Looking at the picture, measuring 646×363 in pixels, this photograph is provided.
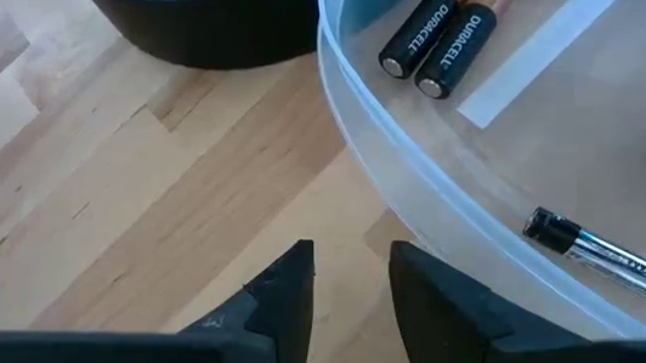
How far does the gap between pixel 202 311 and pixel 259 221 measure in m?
0.039

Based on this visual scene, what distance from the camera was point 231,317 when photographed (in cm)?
6.3

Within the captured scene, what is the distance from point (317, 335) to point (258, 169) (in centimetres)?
6.6

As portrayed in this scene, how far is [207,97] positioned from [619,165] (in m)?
0.155

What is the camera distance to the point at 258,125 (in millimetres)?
161

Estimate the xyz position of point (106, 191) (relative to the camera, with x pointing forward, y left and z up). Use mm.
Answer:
(165, 94, -4)

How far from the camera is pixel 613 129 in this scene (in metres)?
0.134

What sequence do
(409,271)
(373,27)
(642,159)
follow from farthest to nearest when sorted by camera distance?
(373,27) > (642,159) > (409,271)

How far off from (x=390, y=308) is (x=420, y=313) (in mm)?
48

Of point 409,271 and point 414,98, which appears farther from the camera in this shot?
point 414,98

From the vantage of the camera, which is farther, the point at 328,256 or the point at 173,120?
the point at 173,120

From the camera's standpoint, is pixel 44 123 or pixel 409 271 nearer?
pixel 409 271

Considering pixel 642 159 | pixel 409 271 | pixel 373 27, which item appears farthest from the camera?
pixel 373 27

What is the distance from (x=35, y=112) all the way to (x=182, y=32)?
9.6 cm

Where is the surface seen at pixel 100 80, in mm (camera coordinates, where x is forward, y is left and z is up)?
(186, 108, 49)

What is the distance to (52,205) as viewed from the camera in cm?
16.7

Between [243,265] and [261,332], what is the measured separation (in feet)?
0.270

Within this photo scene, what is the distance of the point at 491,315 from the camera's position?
65 mm

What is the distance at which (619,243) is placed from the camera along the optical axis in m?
0.122

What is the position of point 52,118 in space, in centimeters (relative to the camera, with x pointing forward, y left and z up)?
(18.4, 13.1, 3.1)

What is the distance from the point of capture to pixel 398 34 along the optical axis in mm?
151

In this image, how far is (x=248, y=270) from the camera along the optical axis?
0.142 metres

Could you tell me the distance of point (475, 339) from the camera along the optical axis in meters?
0.061
